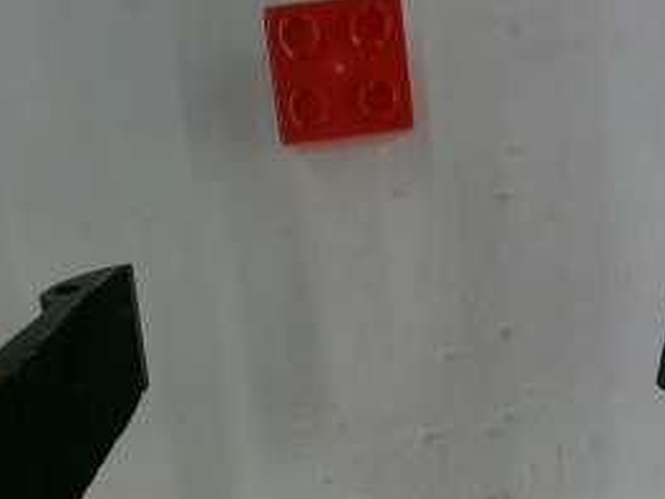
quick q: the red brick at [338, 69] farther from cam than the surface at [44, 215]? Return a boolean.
false
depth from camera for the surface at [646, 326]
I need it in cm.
Close to 16.2cm.
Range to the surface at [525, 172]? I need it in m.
I'd say 0.157m.
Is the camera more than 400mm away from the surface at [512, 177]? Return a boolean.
false
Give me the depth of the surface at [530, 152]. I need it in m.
Estimated at 0.156m.
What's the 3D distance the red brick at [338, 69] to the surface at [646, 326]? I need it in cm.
Close to 12.0cm.
